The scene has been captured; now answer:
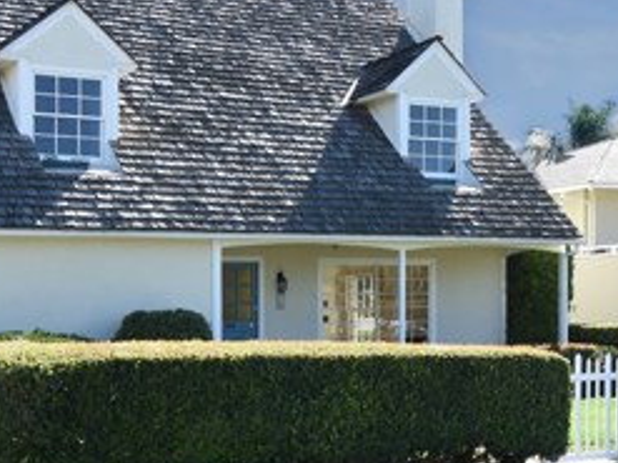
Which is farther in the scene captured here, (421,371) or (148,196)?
(148,196)

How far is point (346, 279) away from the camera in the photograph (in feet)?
80.1

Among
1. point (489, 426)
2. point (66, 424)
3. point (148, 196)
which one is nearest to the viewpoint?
point (66, 424)

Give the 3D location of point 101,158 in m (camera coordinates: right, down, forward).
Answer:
(-3.42, -1.20, 20.74)

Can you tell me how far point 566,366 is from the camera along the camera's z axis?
582 inches

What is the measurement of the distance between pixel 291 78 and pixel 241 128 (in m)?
2.39

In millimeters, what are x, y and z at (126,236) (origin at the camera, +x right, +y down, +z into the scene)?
(-2901, 78, 20024)

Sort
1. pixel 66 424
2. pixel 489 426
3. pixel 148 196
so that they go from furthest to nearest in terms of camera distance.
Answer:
pixel 148 196 > pixel 489 426 > pixel 66 424

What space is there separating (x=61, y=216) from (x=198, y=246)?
2.63 metres

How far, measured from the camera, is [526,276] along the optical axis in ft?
81.8

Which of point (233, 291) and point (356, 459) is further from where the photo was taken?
point (233, 291)

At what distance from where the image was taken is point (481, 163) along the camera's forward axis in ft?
82.3

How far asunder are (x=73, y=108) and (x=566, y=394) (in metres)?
9.81

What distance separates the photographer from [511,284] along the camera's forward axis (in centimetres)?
2505

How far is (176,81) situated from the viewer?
23051mm

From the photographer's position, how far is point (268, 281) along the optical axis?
76.3 ft

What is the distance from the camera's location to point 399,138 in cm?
2404

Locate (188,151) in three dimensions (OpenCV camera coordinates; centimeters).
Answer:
(-207, -138, 2168)

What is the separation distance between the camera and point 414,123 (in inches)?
956

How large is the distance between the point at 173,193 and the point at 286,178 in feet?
7.67

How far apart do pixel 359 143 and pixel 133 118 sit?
4.46m

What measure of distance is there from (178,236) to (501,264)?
7516mm
